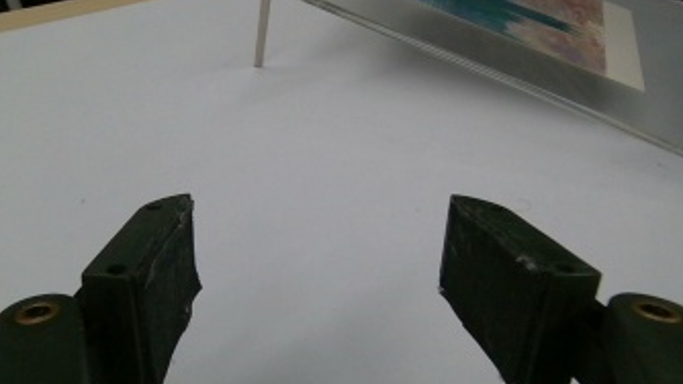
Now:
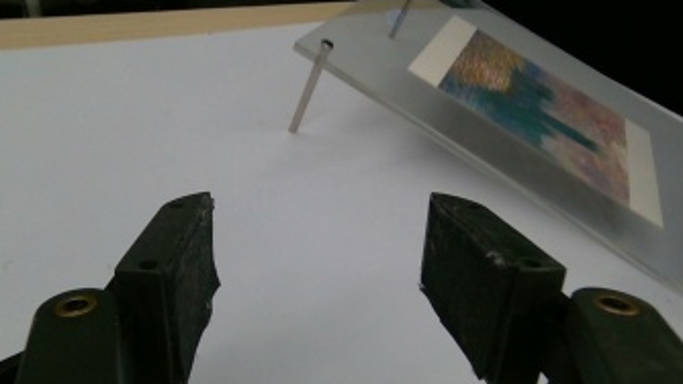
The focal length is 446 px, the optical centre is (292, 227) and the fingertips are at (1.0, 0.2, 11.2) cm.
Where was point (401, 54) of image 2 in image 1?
out of view
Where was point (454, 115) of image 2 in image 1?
[415, 16]
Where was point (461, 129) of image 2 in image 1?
[424, 29]
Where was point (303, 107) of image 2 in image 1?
[263, 40]
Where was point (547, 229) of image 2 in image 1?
[526, 114]
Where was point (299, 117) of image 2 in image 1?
[261, 51]
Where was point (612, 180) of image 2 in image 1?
[586, 54]
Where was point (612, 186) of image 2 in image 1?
[586, 59]
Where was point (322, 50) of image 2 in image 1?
out of view
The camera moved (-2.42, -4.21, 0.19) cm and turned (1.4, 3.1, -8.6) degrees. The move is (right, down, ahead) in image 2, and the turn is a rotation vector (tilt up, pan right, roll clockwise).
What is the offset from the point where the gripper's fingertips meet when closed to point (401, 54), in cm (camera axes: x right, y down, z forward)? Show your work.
Match in image 1: out of view, so can't triangulate
Depth by eye ≈ 28.9 cm
Right of the camera = (x − centre x) × depth ÷ focal length = (401 − 292) × 28.9 ÷ 446 = 7.1 cm
Down from the camera = (y − centre y) × depth ÷ focal length = (54 − 227) × 28.9 ÷ 446 = -11.2 cm
Offset = (right, down, depth) − fingertips = (7.1, -11.2, 28.9) − (1.0, 0.2, 11.2) = (6.1, -11.4, 17.7) cm
Would closing now pinch that exact spot? no
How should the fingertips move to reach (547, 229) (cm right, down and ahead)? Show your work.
Match in image 1: (526, 114)
Lens distortion: small
Corrected for the turn = (526, 114) rotated by (-1.4, -3.1, 8.6) degrees = (508, 162)
Shift in y = 162 − 229 = -67 px
Pixels from centre = 162 − 227 = -65 px
Depth = (focal length × move down − pixels from centre × move ahead) ÷ shift = (446 × (-4.21) − (-65) × 0.19) ÷ (-67) = (-1877.66 − (-12.35)) ÷ (-67) = -1865.31 ÷ (-67) = 27.8 cm
Right of the camera ≈ 16.0 cm
Down from the camera ≈ 0.2 cm
Offset = (right, down, depth) − fingertips = (16.0, 0.2, 27.8) − (1.0, 0.2, 11.2) = (15.0, 0.0, 16.6) cm
Would closing now pinch that exact spot? no
